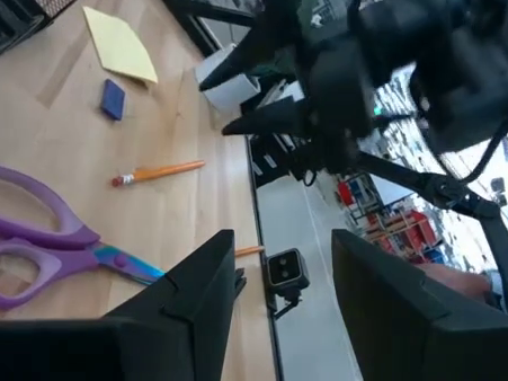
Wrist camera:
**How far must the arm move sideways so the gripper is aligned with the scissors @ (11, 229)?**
left 147 mm

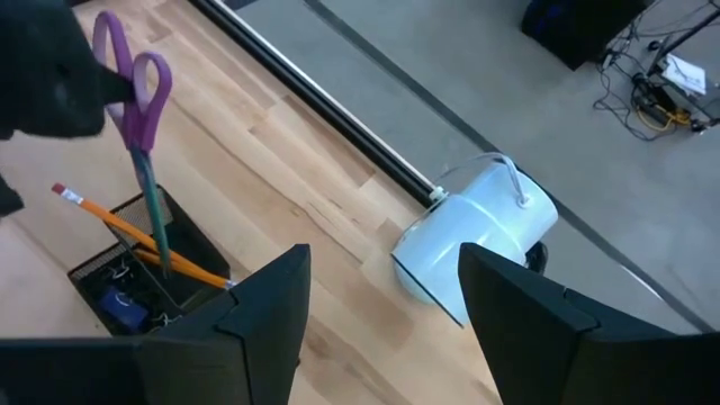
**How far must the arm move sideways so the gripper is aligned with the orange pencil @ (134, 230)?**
left 217 mm

